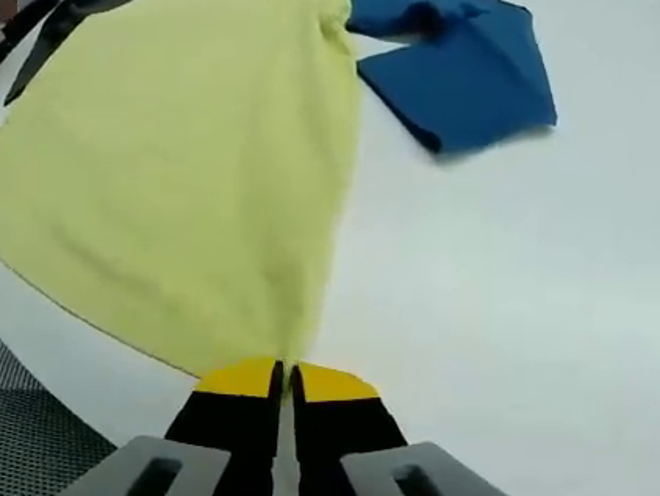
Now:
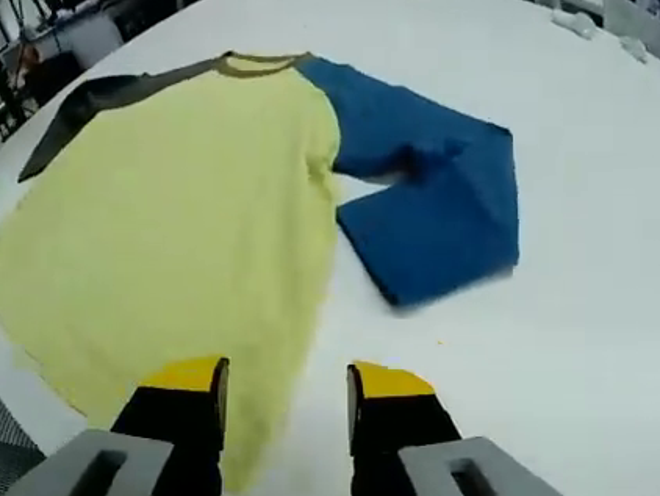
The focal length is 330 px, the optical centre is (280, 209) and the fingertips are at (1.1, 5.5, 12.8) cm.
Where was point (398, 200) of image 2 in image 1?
[421, 56]
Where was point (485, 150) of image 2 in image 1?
[504, 19]
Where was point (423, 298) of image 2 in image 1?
[466, 146]
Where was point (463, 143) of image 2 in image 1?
[481, 9]
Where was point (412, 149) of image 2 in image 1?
[429, 7]
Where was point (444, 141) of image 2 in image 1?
[461, 5]
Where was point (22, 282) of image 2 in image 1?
[11, 201]
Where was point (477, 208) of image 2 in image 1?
[505, 66]
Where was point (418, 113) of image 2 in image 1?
out of view
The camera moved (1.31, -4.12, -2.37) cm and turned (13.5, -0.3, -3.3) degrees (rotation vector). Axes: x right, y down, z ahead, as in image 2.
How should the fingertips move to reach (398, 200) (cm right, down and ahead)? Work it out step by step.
Match in image 1: (421, 56)
Lens distortion: too large to triangulate
Estimated depth ≈ 22.2 cm
Right of the camera ≈ 8.3 cm
Down from the camera ≈ -0.7 cm
Offset = (right, down, depth) - fingertips = (8.3, -0.7, 22.2) - (1.1, 5.5, 12.8) = (7.2, -6.2, 9.4) cm
If I closed now, would that point be between the fingertips? no
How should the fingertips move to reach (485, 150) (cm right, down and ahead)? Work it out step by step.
Match in image 1: (504, 19)
Lens distortion: too large to triangulate
Estimated depth ≈ 22.4 cm
Right of the camera ≈ 16.3 cm
Down from the camera ≈ -4.7 cm
Offset = (right, down, depth) - fingertips = (16.3, -4.7, 22.4) - (1.1, 5.5, 12.8) = (15.2, -10.2, 9.6) cm
If I closed now, would that point be between the fingertips? no
